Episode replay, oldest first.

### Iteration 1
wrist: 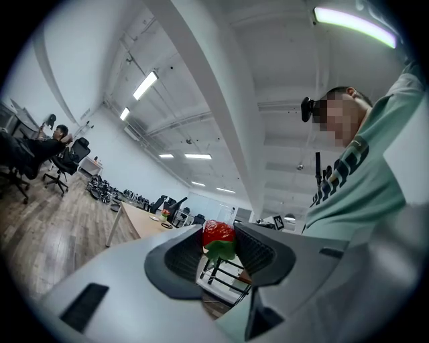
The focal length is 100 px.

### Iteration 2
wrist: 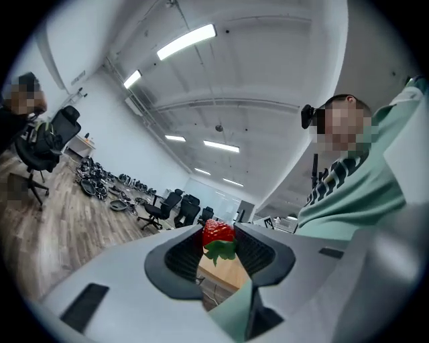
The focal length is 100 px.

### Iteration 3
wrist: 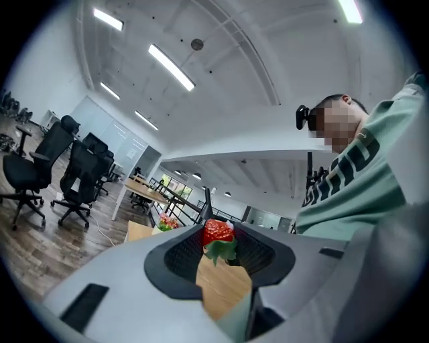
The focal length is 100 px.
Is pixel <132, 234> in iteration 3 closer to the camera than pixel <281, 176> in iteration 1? Yes
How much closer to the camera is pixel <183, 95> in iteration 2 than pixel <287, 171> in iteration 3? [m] 1.06 metres
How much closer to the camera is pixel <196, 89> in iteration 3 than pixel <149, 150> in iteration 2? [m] 2.31 metres
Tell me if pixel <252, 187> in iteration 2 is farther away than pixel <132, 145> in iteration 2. Yes
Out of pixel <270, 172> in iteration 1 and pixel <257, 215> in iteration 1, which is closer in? Pixel <270, 172> in iteration 1
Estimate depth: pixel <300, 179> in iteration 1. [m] 3.36 metres
